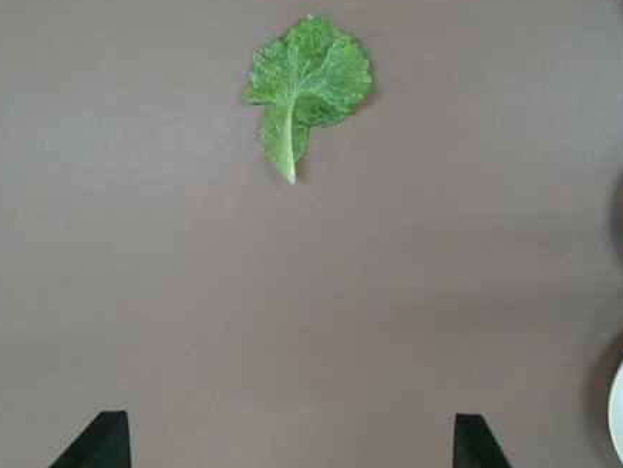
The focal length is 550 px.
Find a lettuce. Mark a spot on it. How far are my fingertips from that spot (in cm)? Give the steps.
Where the fingertips would meet: pixel (291, 445), depth ≈ 16.4 cm
Lettuce: pixel (310, 74), depth ≈ 57.0 cm
Forward = object depth − fingertip depth = 57.0 − 16.4 = 40.6 cm
Right of the fingertips ≈ -0.5 cm
Down from the fingertips ≈ -23.0 cm
Distance = √(forward² + right² + down²) = √(40.6² + (-0.5)² + (-23.0)²) = 46.7 cm
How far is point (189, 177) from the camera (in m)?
0.60
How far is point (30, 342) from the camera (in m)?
0.63
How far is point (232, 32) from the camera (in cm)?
58.4
